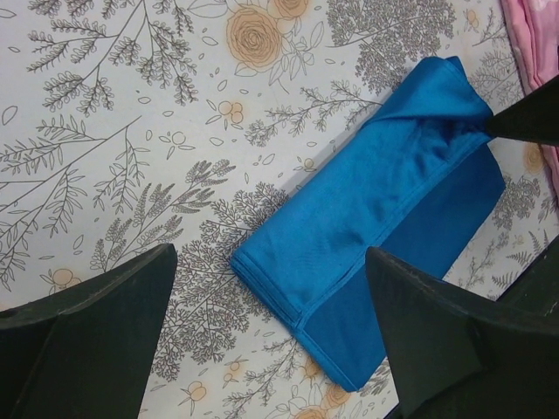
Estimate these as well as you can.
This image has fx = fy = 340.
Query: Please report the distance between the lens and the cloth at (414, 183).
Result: Roughly 27.6 centimeters from the viewpoint.
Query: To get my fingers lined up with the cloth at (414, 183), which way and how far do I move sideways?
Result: Roughly 11.5 centimeters to the right for the cloth at (414, 183).
